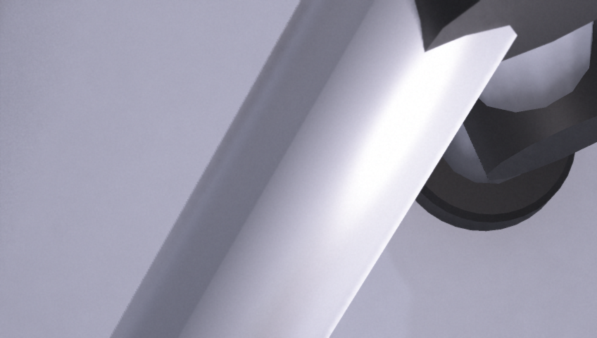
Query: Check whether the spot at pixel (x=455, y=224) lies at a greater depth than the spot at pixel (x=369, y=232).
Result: yes
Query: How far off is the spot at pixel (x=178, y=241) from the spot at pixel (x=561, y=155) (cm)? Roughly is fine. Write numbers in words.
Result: twenty-nine centimetres
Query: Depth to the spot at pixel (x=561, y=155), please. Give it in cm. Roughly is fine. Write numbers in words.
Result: sixty-one centimetres
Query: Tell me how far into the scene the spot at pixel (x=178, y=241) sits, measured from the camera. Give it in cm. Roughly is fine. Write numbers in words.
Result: thirty-seven centimetres
